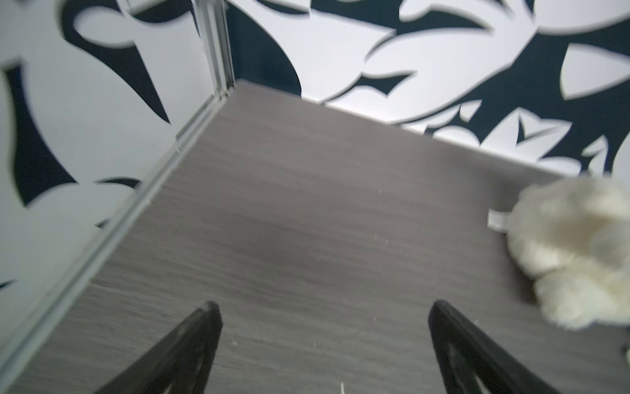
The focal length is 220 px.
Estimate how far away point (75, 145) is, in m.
0.240
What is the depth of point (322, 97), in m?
0.436
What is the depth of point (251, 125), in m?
0.348
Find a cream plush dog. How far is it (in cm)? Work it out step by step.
Position in the image: (569, 218)
Opposite edges: (568, 178), (568, 329)
Size in the image = 329 - 178 = 151 px
True size ~ 15.4 cm
Depth = focal length * true size / size in the image = 220 * 15.4 / 151 = 22.4 cm
